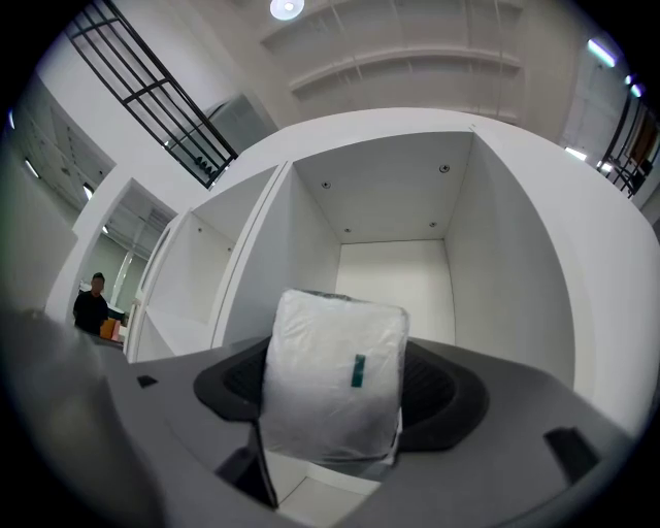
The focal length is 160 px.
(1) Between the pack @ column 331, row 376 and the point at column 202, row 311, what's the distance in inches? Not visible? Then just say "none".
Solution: I get 21.7 in.
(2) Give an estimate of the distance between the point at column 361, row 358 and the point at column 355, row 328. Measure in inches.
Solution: Roughly 0.6 in in a straight line.
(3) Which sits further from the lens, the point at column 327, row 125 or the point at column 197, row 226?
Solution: My answer is the point at column 327, row 125.
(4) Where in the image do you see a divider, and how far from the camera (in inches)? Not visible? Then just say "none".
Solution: column 271, row 258, 6.9 in
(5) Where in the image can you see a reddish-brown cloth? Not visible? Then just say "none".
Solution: none
